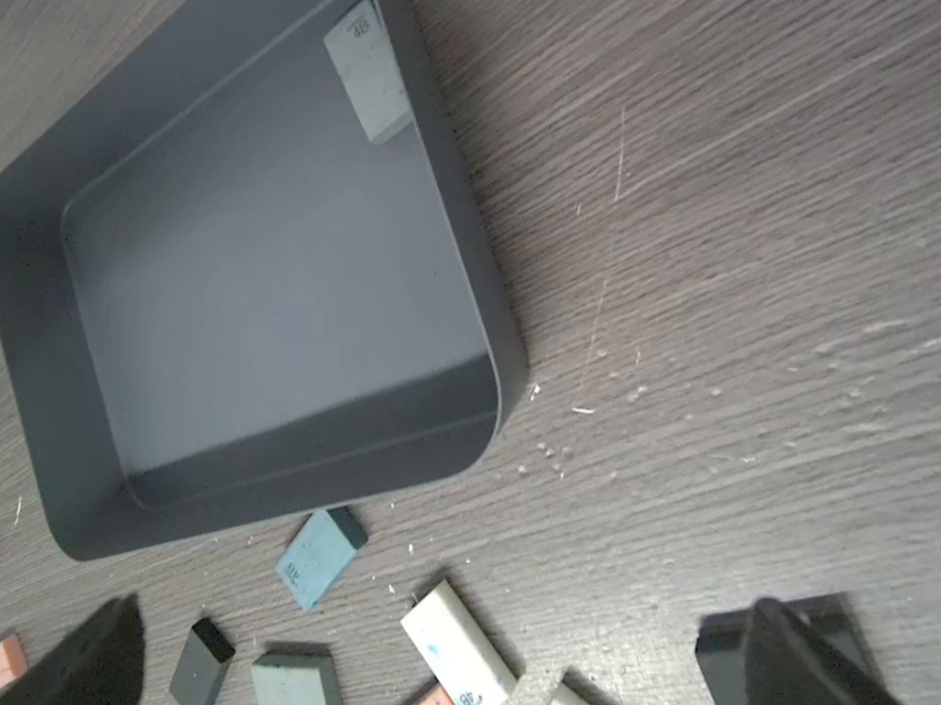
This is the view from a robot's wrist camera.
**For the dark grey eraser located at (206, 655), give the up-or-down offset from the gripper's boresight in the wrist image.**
21.4 cm down.

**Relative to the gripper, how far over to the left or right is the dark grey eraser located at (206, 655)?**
12.9 cm to the left.

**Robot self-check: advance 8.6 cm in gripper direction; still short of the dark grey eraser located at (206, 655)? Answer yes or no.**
Yes.

